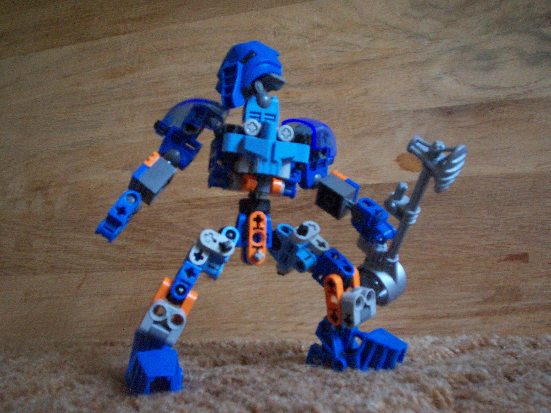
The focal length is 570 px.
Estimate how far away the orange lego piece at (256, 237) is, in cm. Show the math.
Endpoints: (256, 211), (256, 264)
Actual size ≈ 2.4 cm
Apparent size = 264 − 211 = 53 px
Distance = focal length × actual size ÷ apparent size = 570 × 2.4 ÷ 53 = 25.8 cm
